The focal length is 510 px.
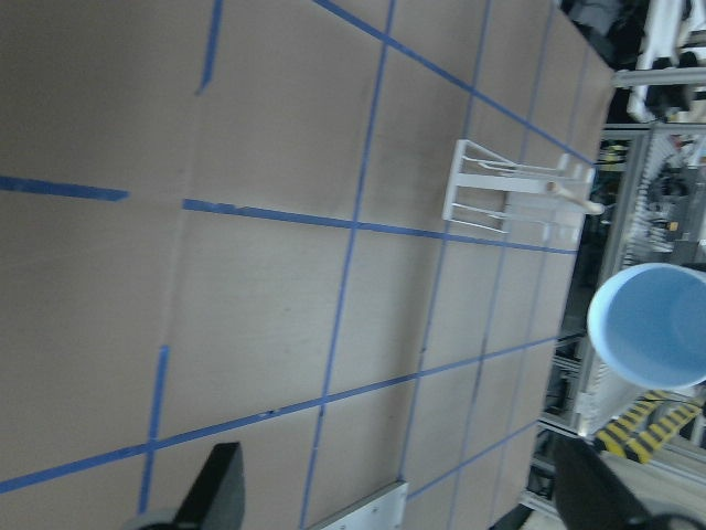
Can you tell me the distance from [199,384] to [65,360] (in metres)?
0.140

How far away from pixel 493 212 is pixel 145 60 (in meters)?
0.687

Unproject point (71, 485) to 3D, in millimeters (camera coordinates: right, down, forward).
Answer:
(-250, 191, 447)

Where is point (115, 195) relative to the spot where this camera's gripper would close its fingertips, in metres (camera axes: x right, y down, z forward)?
(-0.215, -0.117, 0.271)

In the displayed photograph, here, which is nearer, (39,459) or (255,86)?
(39,459)

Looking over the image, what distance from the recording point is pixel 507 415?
1.243 meters

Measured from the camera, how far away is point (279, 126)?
0.550 metres

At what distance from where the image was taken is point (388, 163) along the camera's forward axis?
70.8 cm

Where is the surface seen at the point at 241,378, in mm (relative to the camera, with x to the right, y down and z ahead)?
(-129, 125, 575)

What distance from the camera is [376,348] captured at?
0.768m

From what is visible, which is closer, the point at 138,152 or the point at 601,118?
the point at 138,152

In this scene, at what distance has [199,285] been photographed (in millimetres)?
510

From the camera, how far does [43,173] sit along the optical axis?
15.24 inches

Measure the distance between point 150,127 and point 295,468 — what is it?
0.461m

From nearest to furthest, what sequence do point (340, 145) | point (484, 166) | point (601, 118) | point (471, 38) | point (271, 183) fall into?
1. point (271, 183)
2. point (340, 145)
3. point (471, 38)
4. point (484, 166)
5. point (601, 118)

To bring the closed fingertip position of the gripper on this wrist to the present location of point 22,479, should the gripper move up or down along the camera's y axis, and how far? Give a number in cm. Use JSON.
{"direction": "down", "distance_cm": 11.6}

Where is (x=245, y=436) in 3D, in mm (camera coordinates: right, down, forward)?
(-129, 197, 596)

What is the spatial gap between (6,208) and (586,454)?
407 millimetres

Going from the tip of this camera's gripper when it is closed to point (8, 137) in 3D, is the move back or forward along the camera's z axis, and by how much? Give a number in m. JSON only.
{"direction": "forward", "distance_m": 0.205}

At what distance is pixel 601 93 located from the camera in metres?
1.328

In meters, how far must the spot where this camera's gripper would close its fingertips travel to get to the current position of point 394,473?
0.777

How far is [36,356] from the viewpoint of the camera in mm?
407

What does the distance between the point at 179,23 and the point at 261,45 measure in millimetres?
92

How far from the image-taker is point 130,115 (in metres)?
0.428

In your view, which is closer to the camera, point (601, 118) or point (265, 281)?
point (265, 281)

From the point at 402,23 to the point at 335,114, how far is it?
0.174m

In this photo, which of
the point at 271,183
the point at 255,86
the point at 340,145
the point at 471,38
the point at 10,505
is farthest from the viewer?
the point at 471,38
